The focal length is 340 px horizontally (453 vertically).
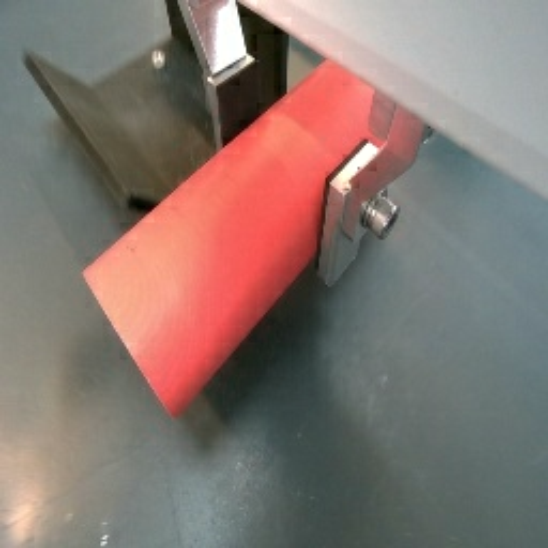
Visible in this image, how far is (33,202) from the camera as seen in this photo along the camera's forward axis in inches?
7.87

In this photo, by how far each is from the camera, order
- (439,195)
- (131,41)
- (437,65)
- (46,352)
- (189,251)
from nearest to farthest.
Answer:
(437,65) → (189,251) → (46,352) → (439,195) → (131,41)

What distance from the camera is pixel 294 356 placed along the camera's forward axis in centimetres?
15.9

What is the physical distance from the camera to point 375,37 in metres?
0.07

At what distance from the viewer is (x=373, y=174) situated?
117mm

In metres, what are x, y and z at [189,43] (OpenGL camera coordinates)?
(-0.058, 0.128, -0.246)

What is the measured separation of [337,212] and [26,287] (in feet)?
0.54

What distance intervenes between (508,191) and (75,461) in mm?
254

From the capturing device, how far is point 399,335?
0.16 meters

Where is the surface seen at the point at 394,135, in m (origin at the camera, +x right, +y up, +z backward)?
(0.042, 0.034, -0.110)

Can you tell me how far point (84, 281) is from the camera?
0.18 meters

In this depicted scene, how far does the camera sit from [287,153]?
13.3cm

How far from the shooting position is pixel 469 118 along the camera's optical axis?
0.201ft

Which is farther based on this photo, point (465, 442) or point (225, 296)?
point (465, 442)

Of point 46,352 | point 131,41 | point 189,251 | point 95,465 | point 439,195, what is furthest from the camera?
point 131,41

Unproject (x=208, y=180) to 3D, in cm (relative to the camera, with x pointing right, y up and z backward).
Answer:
(-2.3, 2.7, -12.9)

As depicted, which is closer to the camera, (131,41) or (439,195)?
(439,195)

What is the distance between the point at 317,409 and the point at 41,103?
0.25 meters

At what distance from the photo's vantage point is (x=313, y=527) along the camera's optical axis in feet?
0.43

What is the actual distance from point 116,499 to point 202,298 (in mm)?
78

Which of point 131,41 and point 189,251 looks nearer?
point 189,251

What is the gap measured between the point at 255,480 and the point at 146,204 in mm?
107

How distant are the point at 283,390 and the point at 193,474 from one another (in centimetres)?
4.7
